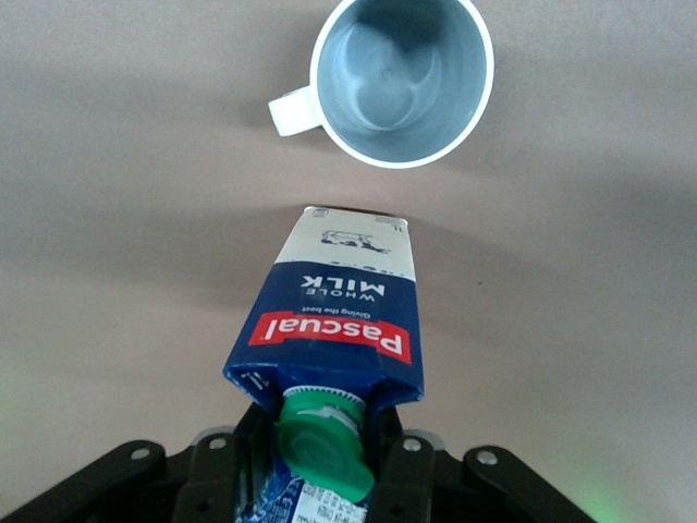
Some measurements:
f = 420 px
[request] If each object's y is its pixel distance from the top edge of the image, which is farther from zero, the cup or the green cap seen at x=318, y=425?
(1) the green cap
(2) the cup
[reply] 1
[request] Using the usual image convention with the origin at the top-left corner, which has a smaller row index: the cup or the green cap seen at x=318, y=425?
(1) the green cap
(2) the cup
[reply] 2
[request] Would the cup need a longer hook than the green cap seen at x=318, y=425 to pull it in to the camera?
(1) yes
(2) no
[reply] 1
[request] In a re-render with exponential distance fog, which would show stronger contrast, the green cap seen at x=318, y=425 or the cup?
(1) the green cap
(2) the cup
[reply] 1
